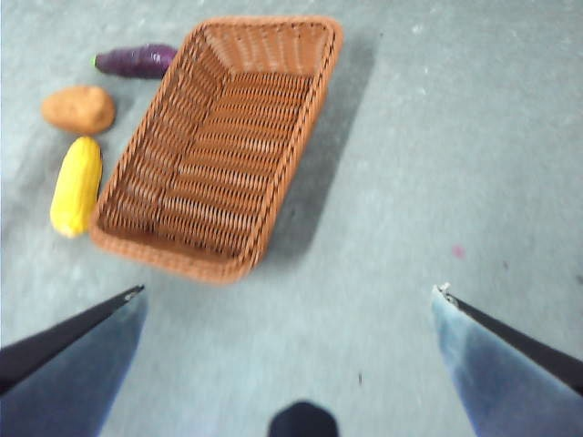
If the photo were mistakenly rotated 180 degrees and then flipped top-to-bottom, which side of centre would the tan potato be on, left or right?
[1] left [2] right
2
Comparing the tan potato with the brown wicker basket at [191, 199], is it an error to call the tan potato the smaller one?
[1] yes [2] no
2
